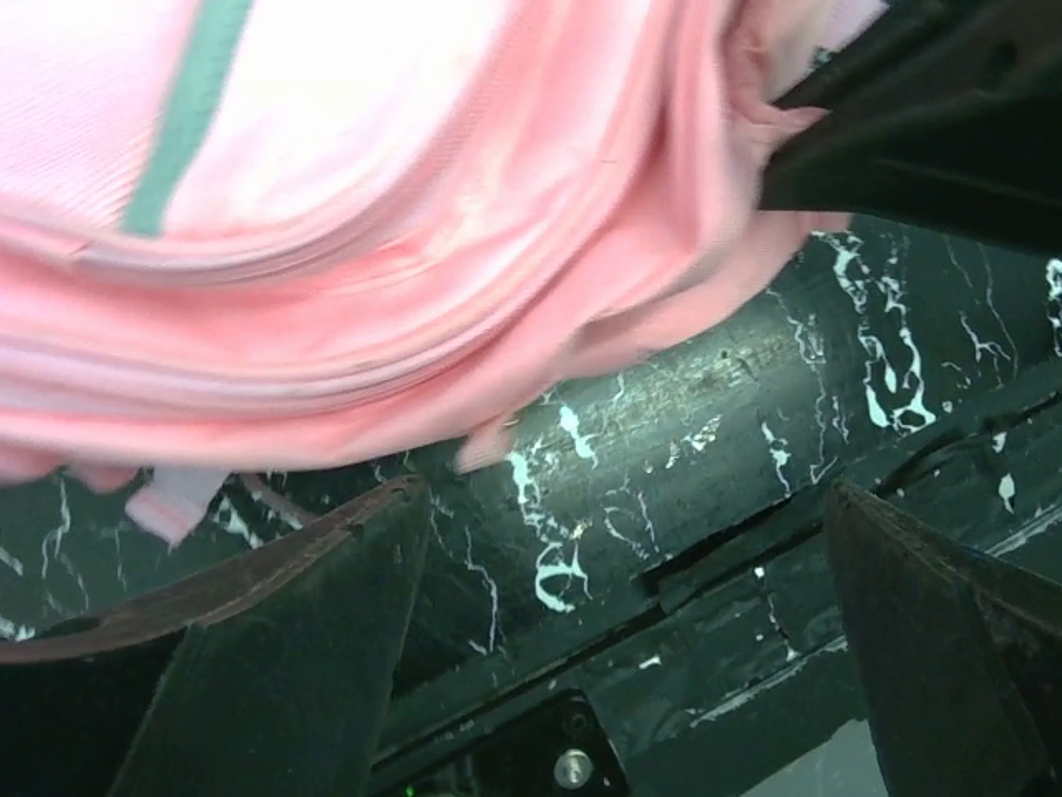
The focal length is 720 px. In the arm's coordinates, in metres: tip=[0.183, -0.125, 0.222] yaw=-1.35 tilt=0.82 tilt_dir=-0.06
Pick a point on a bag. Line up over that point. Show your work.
Bag: pixel (326, 249)
Spot straight below the gripper: (505, 403)
Error right in the image ≈ -0.058 m
Error up in the image ≈ 0.049 m
Image right, in the arm's axes = (cos(yaw), sin(yaw)) = (cos(-1.35), sin(-1.35)) = (0.219, -0.976)
Image up, in the arm's axes = (-sin(yaw), cos(yaw)) = (0.976, 0.219)
Move = error right * image right + error up * image up = -0.058 * (0.219, -0.976) + 0.049 * (0.976, 0.219) = (0.035, 0.067) m
Target = tip + move = (0.183, -0.125) + (0.035, 0.067) = (0.218, -0.058) m
Length of the move = sqrt(0.035^2 + 0.067^2) = 0.076 m
Lined up before the move (within 0.02 m)? 0.076 >= 0.02, so no
